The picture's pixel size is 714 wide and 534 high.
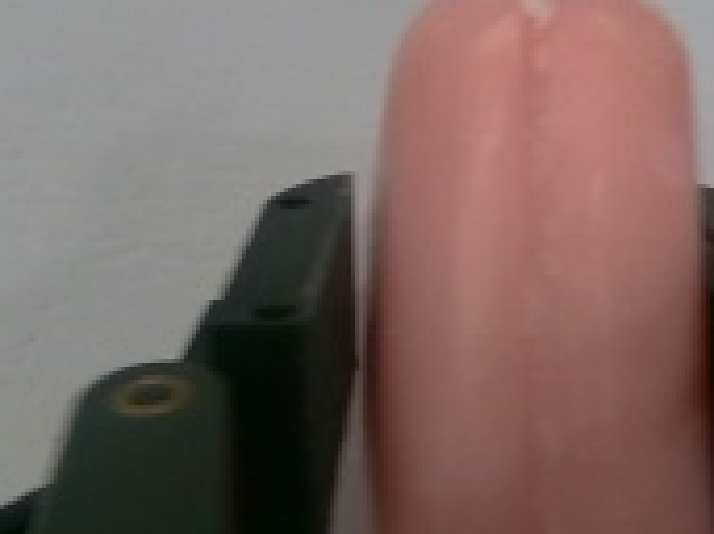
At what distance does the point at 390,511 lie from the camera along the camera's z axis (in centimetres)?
8.0

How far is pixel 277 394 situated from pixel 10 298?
0.063 meters

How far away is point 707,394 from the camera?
0.080m

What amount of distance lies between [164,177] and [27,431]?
3.9cm

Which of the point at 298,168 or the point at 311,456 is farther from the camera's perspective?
the point at 298,168

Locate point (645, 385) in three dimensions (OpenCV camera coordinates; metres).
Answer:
(0.025, 0.010, 0.076)

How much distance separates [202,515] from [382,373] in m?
0.026

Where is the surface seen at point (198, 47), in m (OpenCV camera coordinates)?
(-0.023, -0.033, 0.138)

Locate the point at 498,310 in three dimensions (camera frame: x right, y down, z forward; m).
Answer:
(0.012, 0.004, 0.078)

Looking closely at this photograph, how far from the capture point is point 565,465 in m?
0.074

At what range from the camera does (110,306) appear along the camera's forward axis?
0.128 m

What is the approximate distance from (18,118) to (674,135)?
0.093 metres

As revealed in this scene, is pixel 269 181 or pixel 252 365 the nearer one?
pixel 252 365

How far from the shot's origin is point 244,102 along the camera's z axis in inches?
5.37

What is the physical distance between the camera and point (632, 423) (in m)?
0.075

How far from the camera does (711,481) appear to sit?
0.078 m

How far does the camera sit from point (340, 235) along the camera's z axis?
9.5cm

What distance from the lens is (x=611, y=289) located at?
0.078 m

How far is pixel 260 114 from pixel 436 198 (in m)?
0.060

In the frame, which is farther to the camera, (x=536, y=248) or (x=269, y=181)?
(x=269, y=181)
